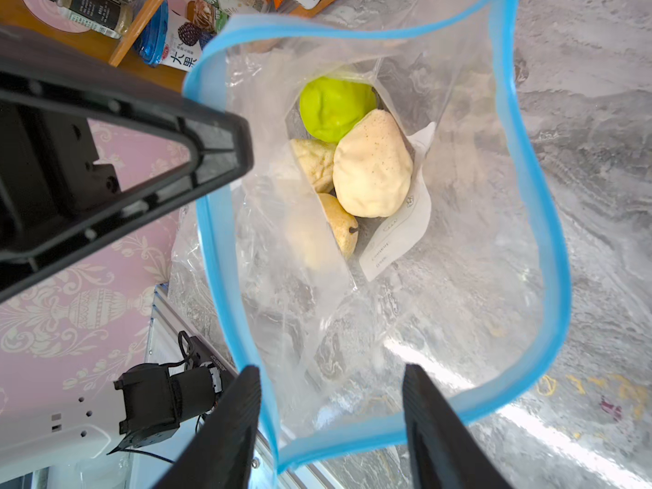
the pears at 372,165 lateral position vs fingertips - 0.03 m right.
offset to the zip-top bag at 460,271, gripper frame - 0.11 m right; 0.08 m down; 0.15 m forward.
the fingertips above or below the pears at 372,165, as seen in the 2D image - Below.
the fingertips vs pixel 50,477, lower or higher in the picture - Higher.
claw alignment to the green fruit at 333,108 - 0.00 m right; 0.04 m up.
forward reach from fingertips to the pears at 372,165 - 0.18 m.
